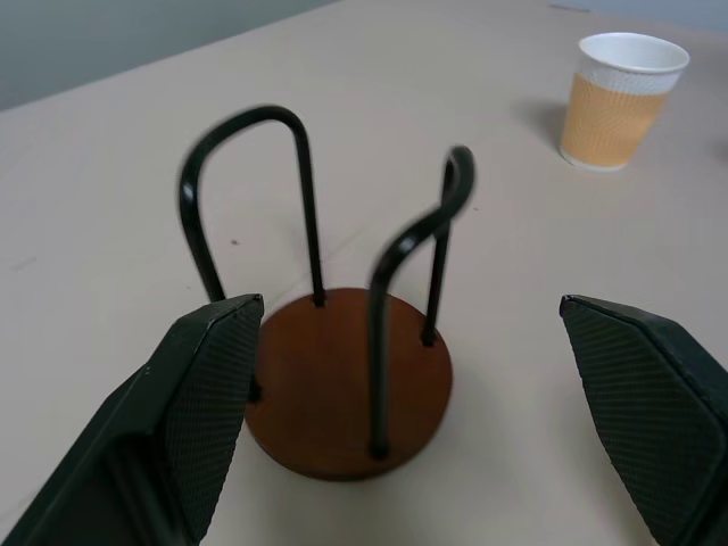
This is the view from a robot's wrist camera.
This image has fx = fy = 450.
Q: Quick one: the spot at (x=640, y=449) or the spot at (x=596, y=125), which is farther out from the camera? Reply in plain English.
A: Looks like the spot at (x=596, y=125).
Q: What distance is the spot at (x=663, y=463) from the camera at? Reply in plain English.
A: It's roughly 6.9 centimetres from the lens.
Q: Determine the additional camera distance of the spot at (x=375, y=490) over the spot at (x=588, y=360). Reply in plain English.
A: About 9.2 centimetres.
Q: How far from the camera would you say the spot at (x=619, y=449) is? Reply in plain English.
A: Close to 8.1 centimetres.
Q: I want to know how far the spot at (x=597, y=142) is from the camera. Reply in plain English.
A: The spot at (x=597, y=142) sits about 34.2 centimetres away.
Q: Based on this photo, what's the distance between the spot at (x=619, y=449) and the spot at (x=640, y=449)? Reply in plain English.
A: They're about 0.7 centimetres apart.
